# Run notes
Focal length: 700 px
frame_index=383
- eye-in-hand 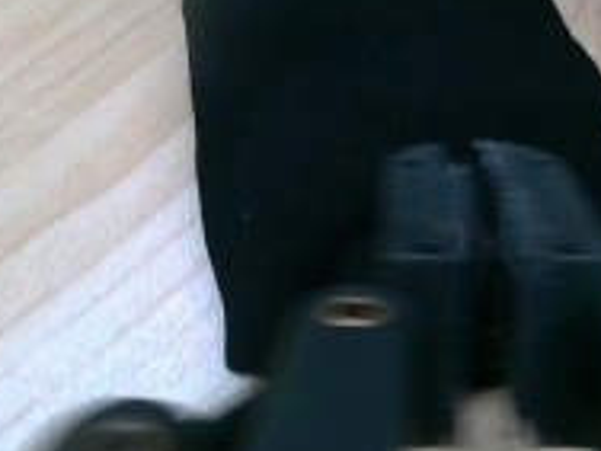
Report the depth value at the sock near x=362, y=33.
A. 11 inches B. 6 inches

B

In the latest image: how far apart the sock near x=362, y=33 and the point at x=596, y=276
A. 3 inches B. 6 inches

A

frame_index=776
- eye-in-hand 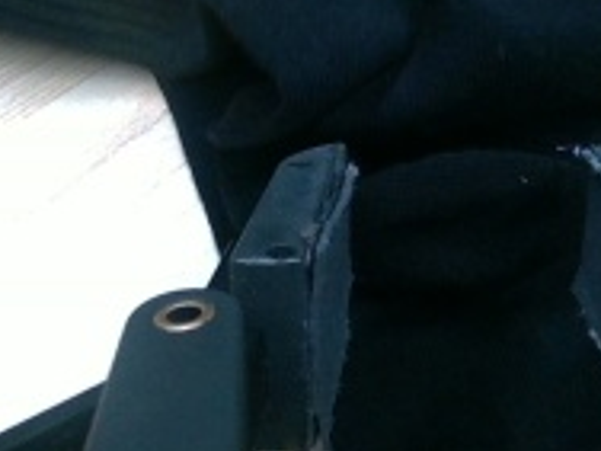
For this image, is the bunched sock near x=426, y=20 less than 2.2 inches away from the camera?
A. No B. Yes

A

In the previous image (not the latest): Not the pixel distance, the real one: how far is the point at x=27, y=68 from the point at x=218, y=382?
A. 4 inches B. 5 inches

A

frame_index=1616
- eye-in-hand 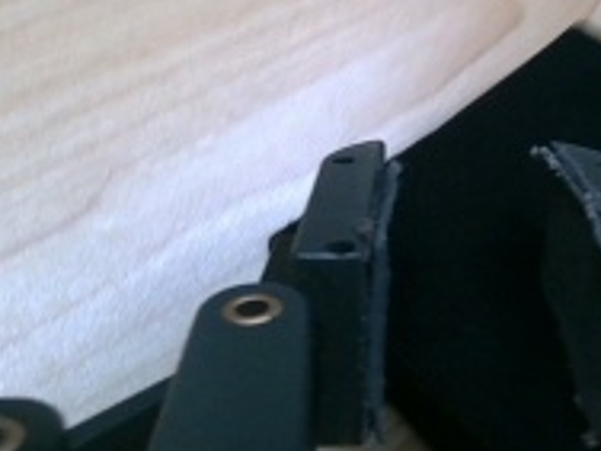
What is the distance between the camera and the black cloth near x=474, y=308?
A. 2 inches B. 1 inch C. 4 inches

C

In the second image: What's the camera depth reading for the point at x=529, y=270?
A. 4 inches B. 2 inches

A

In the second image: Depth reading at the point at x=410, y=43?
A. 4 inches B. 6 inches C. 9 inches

A

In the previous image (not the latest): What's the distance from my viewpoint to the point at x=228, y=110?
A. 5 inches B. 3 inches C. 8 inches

A

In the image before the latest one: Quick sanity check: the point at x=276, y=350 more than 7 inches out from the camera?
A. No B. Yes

A

